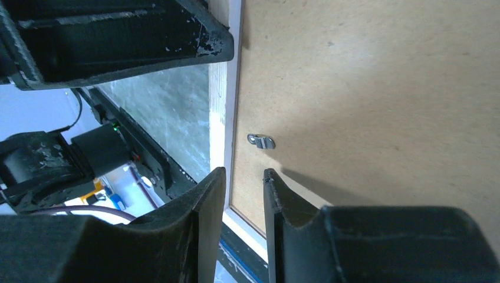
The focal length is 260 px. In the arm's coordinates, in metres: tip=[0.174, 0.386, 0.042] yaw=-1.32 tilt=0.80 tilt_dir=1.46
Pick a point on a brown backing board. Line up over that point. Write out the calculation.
Brown backing board: pixel (370, 73)
Spot straight below the gripper: (268, 156)
Offset right in the picture ≈ 0.048 m
Offset up in the picture ≈ 0.066 m
Picture right, in the arm's axes = (cos(yaw), sin(yaw)) = (cos(-1.32), sin(-1.32)) = (0.248, -0.969)
Picture up, in the arm's axes = (-sin(yaw), cos(yaw)) = (0.969, 0.248)
Move = offset right * picture right + offset up * picture up = 0.048 * (0.248, -0.969) + 0.066 * (0.969, 0.248) = (0.076, -0.030) m
Target = tip + move = (0.174, 0.386) + (0.076, -0.030) = (0.250, 0.356) m
Distance to move = sqrt(0.076^2 + (-0.030)^2) = 0.082 m
Lined up before moving (within 0.02 m)? 0.082 >= 0.02, so no
